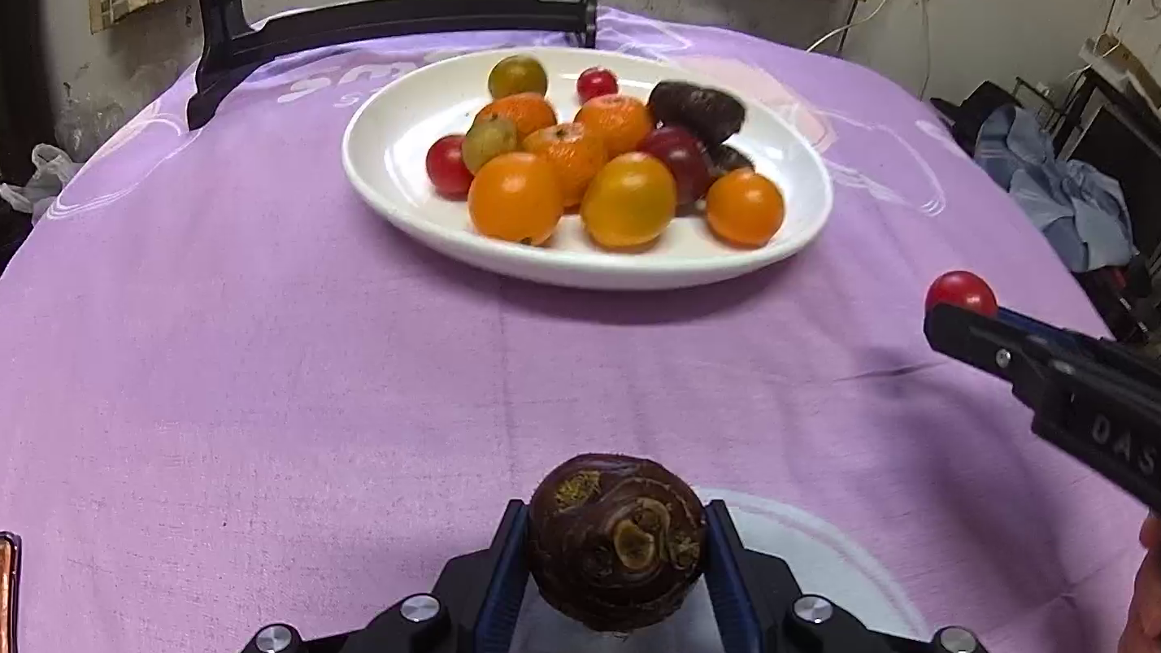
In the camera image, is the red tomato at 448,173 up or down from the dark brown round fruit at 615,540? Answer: up
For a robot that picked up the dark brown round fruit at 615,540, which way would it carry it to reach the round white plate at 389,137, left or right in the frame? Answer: left
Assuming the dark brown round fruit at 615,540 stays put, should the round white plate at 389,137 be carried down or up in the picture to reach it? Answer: down
